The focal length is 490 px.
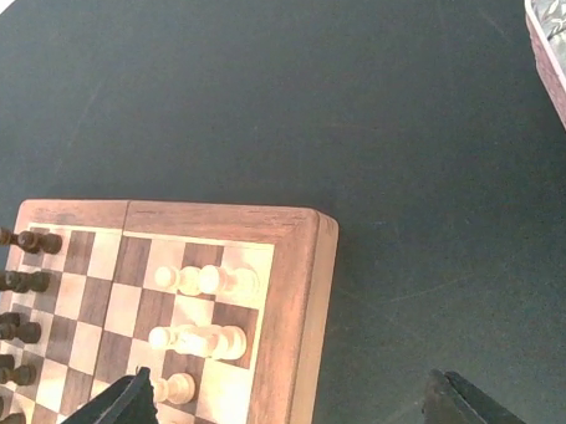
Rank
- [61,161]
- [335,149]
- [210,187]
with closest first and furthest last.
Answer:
[335,149]
[210,187]
[61,161]

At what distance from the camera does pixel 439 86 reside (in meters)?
0.249

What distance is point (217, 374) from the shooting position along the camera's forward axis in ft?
0.821

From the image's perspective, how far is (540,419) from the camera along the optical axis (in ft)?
0.624

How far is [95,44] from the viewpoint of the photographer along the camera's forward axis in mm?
442

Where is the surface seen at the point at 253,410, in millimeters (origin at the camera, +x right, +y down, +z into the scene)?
(-15, 97, 234)

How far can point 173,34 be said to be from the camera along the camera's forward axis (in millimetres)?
380

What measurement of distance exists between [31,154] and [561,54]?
437mm

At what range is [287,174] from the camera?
0.942 feet

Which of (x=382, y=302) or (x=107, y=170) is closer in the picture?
(x=382, y=302)

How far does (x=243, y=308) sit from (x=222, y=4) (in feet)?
0.747

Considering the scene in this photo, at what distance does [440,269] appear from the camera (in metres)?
0.226

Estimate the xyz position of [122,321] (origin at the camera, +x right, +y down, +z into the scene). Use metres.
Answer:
(-0.100, 0.068, 0.298)

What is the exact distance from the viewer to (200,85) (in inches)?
13.68

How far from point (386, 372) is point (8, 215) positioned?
39.3 cm

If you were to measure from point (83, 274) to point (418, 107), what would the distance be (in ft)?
0.789

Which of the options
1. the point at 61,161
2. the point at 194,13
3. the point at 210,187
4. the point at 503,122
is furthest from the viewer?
the point at 61,161

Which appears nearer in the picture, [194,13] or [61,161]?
[194,13]

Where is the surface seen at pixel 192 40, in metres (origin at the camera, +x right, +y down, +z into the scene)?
(-0.068, -0.128, 0.366)

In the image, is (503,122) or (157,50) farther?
(157,50)

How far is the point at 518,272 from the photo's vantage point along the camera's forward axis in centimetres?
20.8

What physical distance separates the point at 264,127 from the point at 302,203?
61 mm

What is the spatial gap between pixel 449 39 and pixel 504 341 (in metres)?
0.151
